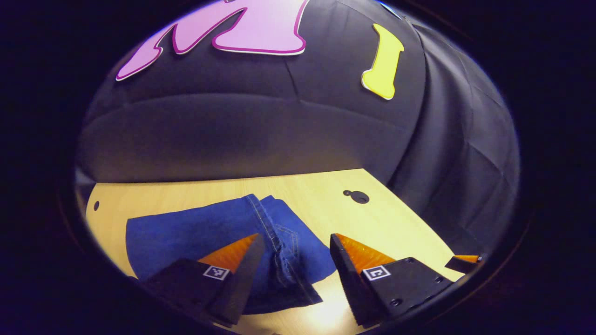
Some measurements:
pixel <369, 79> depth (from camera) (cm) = 25
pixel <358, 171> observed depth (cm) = 51
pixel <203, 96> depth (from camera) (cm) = 18
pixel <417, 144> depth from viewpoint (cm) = 49
